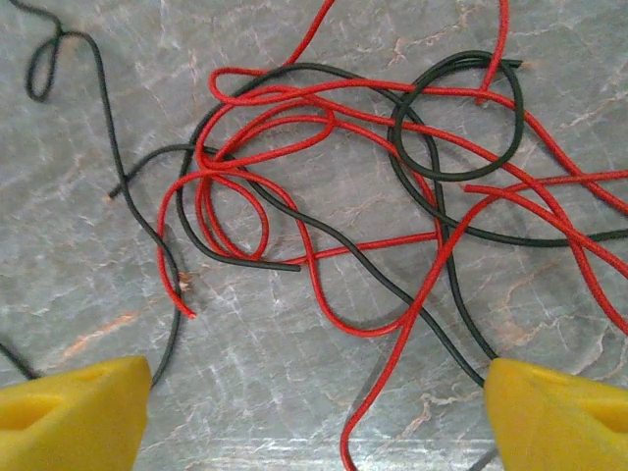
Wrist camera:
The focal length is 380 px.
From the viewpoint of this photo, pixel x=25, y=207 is 0.227 meters away.
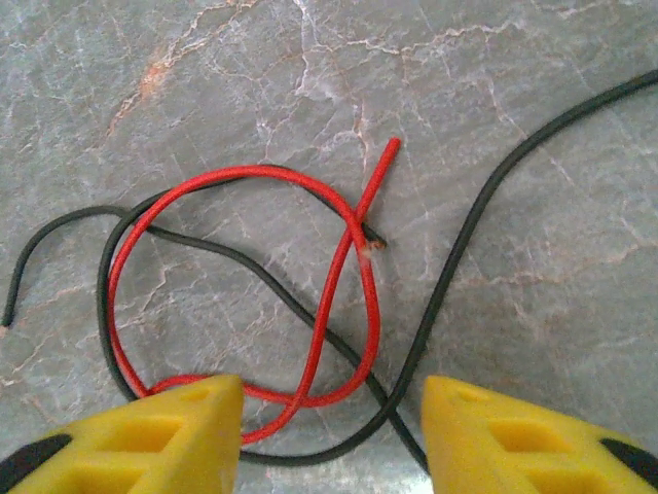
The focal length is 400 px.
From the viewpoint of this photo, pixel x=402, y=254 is 0.117 meters away.
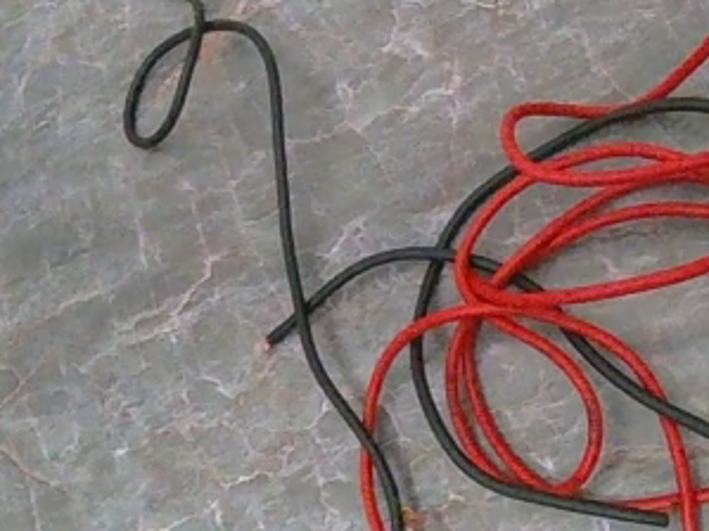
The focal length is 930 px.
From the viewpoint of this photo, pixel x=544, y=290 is 0.223 meters away.
